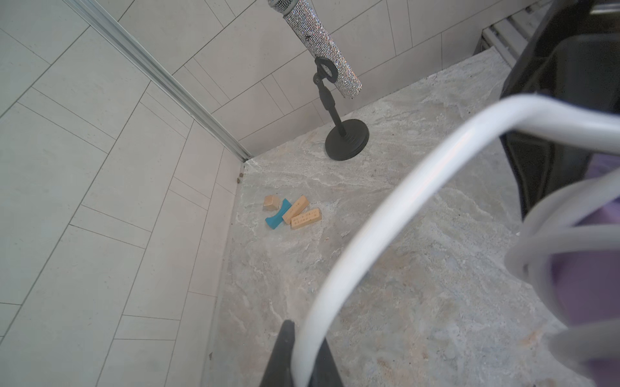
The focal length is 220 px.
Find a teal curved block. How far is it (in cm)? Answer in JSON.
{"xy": [274, 221], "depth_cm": 54.6}
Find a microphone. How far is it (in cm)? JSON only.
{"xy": [300, 15], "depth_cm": 33.0}
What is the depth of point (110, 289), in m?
0.40
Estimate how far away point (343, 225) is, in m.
0.46
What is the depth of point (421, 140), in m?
0.46
